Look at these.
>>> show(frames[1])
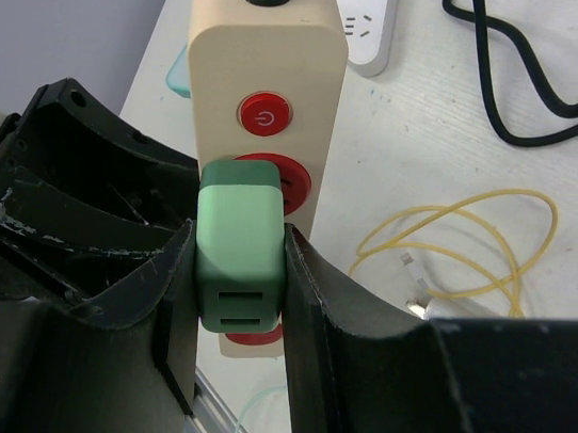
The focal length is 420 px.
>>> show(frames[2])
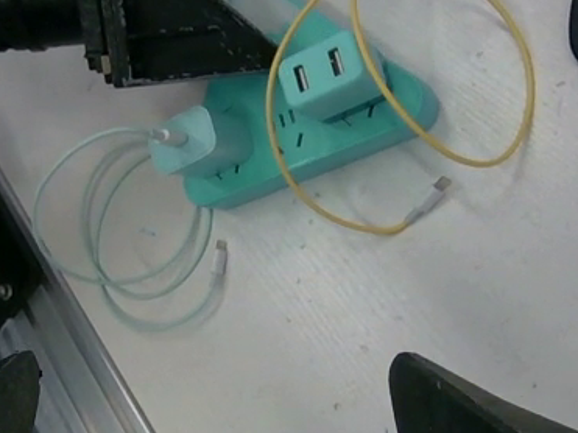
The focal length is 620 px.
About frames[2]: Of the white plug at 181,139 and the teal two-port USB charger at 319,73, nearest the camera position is the teal two-port USB charger.
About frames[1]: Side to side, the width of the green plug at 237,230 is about 1.0 in.
